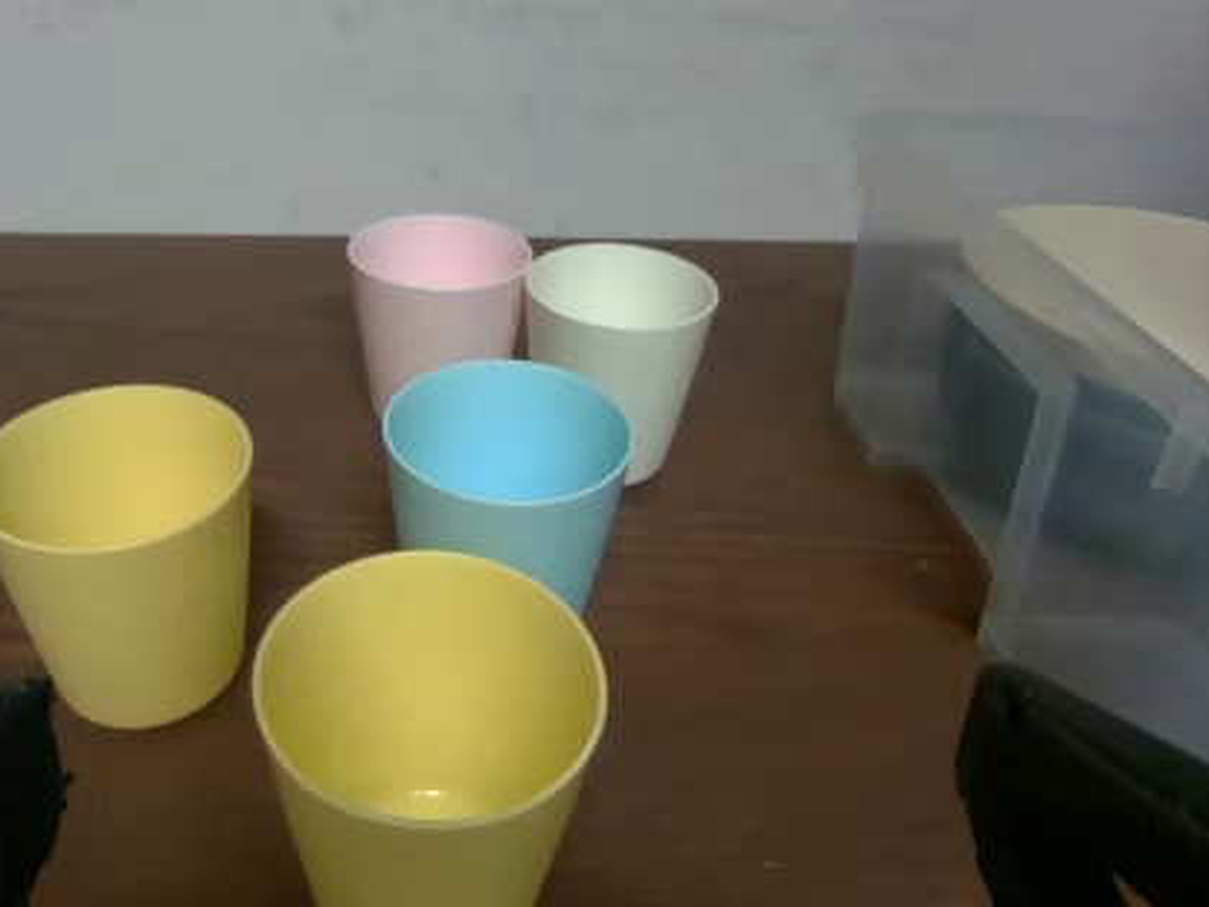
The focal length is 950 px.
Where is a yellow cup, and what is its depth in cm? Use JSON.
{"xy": [108, 498], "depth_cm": 29.4}
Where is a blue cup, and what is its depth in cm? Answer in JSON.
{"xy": [507, 437], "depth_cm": 32.2}
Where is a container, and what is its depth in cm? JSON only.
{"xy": [1193, 539], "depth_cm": 23.2}
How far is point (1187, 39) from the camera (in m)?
0.560
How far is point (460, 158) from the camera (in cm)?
57.5
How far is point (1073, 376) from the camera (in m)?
0.258
